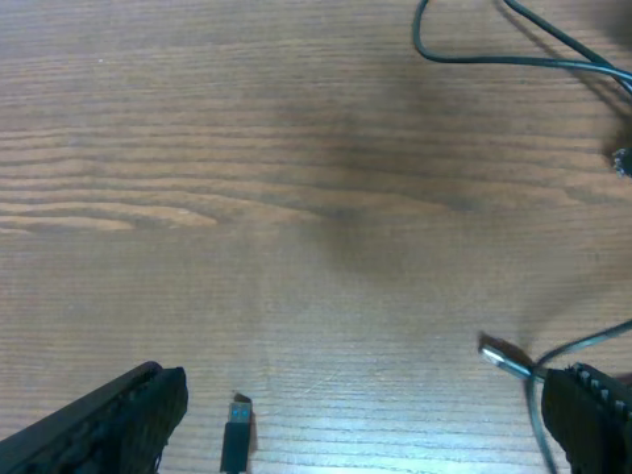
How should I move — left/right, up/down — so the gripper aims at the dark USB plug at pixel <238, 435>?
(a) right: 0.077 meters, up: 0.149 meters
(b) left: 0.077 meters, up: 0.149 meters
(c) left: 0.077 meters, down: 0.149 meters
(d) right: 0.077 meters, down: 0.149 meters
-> (c)
